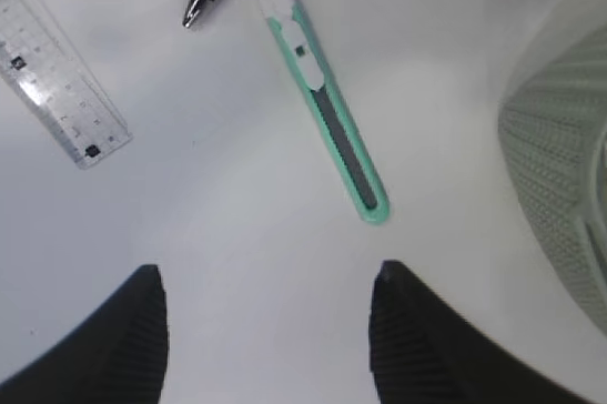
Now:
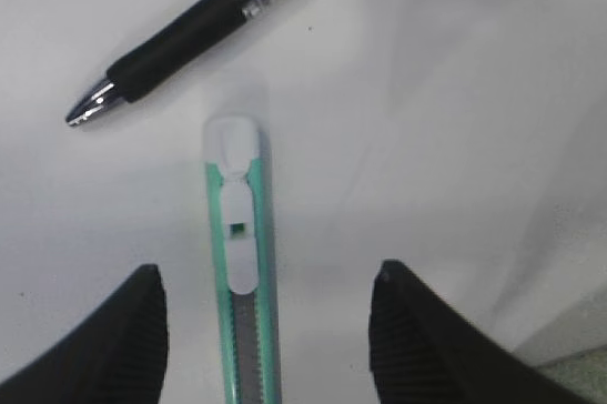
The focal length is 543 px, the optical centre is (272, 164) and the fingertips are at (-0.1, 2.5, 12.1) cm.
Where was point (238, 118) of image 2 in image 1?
out of view
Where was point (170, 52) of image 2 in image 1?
out of view
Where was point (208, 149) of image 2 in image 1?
[264, 10]
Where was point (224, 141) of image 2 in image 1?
[272, 1]
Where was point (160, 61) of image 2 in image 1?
out of view
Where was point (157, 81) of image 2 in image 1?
out of view
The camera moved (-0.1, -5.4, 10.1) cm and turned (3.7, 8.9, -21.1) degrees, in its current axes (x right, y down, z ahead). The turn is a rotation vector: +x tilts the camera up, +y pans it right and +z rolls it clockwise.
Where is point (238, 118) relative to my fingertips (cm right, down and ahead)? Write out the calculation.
Match in image 1: out of view, so can't triangulate
Estimated depth ≈ 14.9 cm
Right of the camera = (x - centre x) × depth / focal length = (238 - 272) × 14.9 / 543 = -0.9 cm
Down from the camera = (y - centre y) × depth / focal length = (118 - 164) × 14.9 / 543 = -1.3 cm
From the fingertips = (right, down, depth) - fingertips = (-0.9, -1.3, 14.9) - (-0.1, 2.5, 12.1) = (-0.8, -3.8, 2.8) cm
Would closing now pinch that exact spot? no
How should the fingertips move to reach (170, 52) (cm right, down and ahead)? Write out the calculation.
Match in image 1: out of view, so can't triangulate
Estimated depth ≈ 14.0 cm
Right of the camera = (x - centre x) × depth / focal length = (170 - 272) × 14.0 / 543 = -2.6 cm
Down from the camera = (y - centre y) × depth / focal length = (52 - 164) × 14.0 / 543 = -2.9 cm
From the fingertips = (right, down, depth) - fingertips = (-2.6, -2.9, 14.0) - (-0.1, 2.5, 12.1) = (-2.5, -5.4, 1.9) cm
Would closing now pinch that exact spot? no
